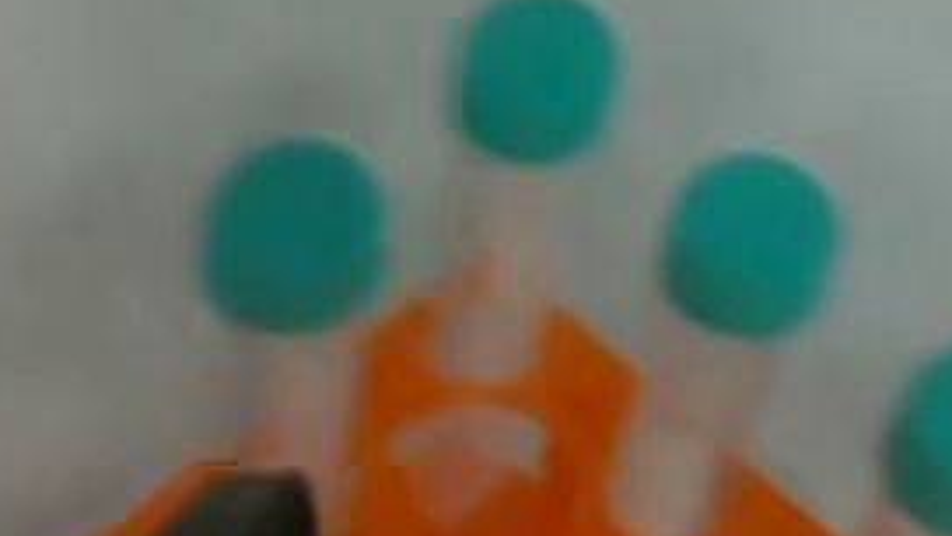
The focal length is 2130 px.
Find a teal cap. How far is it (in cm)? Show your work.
Location: (750, 246)
Opposite edges: (729, 335), (773, 158)
Apparent size = √((773 − 729)² + (335 − 158)²) = 182 px
True size ≈ 2.1 cm
Distance = focal length × true size / apparent size = 2130 × 2.1 / 182 = 24.6 cm
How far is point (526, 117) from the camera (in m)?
0.247
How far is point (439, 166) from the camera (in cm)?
38.9
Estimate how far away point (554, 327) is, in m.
0.294
